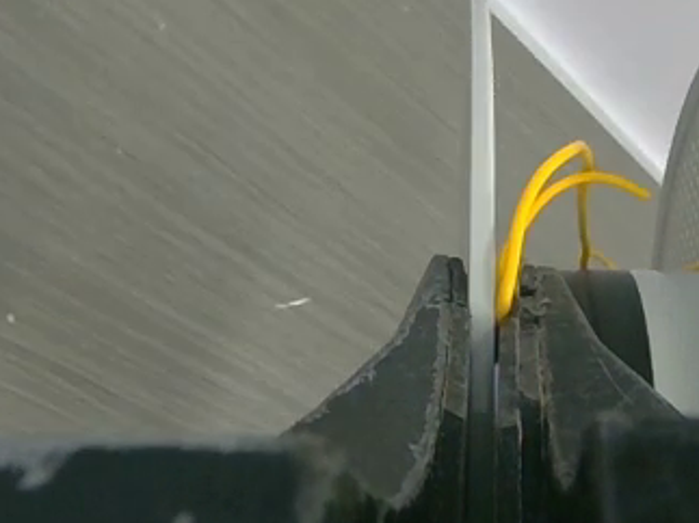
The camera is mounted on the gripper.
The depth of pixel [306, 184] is 59.4 cm.
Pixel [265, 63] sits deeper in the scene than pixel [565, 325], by 48.1 cm.
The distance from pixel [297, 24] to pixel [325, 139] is 7.8 cm.
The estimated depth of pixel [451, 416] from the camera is 8.8 cm.
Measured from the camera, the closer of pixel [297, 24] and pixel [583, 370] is pixel [583, 370].
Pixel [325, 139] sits 61.2 cm from the camera.
